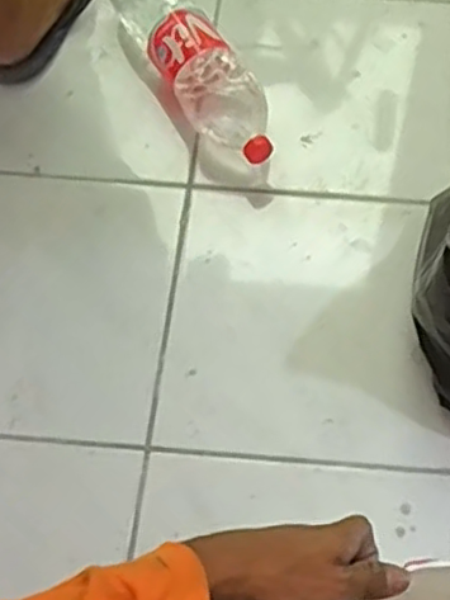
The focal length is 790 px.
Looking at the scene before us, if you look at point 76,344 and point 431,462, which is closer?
point 431,462

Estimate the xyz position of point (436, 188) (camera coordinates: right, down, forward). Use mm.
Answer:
(235, -124, 864)

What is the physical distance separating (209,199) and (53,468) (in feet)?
1.096

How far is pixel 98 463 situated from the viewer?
760 mm

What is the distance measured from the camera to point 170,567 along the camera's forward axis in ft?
1.410

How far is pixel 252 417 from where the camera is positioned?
0.768 meters

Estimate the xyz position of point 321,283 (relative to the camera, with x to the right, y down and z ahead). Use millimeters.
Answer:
(103, -17, 833)

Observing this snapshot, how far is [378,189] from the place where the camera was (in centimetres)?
87.5

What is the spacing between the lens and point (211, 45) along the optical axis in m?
0.888

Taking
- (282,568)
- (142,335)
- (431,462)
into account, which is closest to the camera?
(282,568)

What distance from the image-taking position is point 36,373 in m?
0.817

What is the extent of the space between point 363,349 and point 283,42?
1.327ft

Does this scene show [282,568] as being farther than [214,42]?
No

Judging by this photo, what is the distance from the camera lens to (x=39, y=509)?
746 mm

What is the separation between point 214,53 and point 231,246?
218 mm

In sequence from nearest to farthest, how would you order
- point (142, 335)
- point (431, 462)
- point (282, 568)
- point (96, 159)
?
point (282, 568) < point (431, 462) < point (142, 335) < point (96, 159)

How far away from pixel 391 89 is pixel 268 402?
407 mm

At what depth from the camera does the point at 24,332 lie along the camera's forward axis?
83.5 cm

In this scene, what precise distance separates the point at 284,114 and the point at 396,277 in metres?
0.243

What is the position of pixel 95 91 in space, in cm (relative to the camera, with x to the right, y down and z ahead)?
(-15.1, -24.5, 96.1)

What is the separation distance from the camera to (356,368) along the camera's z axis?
2.567ft

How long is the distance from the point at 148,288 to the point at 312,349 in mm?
182

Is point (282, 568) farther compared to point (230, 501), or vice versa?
point (230, 501)
